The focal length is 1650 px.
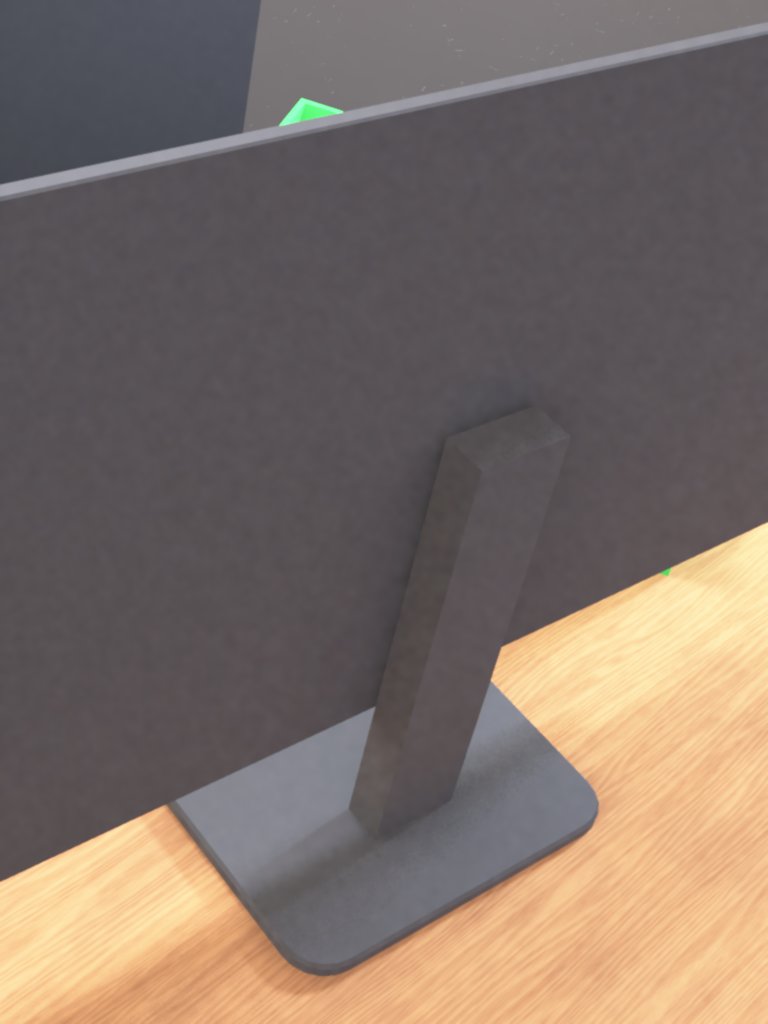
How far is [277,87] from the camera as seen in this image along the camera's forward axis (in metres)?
2.852

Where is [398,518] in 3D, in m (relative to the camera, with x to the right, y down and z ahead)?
(0.007, 0.003, 0.761)

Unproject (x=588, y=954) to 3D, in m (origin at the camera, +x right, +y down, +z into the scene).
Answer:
(0.110, 0.238, 0.886)

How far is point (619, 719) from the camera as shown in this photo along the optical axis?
101.8cm

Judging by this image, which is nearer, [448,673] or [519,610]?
[448,673]

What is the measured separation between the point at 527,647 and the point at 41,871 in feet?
1.133

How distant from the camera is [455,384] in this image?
72.1 centimetres

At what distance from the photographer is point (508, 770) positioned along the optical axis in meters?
0.958

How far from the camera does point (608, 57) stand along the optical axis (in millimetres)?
653

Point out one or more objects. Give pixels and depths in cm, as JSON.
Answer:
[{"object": "monitor", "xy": [366, 467], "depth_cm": 71.8}]

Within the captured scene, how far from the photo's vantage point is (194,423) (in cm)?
62.7

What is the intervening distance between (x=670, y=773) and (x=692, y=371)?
0.891 feet

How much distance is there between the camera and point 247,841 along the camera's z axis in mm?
888

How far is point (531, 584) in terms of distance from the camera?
0.887 metres

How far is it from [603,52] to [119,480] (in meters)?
2.768

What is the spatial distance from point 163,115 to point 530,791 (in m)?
1.057

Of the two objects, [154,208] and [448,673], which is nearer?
[154,208]

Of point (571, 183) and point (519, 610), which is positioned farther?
point (519, 610)
